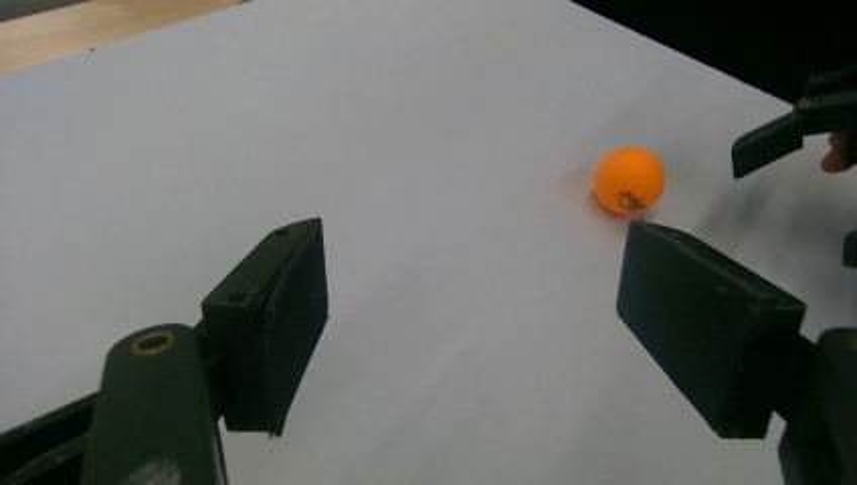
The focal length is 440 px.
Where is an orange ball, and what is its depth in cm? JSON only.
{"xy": [631, 180], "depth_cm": 25.0}
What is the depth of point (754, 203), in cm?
30.5
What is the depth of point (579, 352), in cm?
21.5
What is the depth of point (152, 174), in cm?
24.0
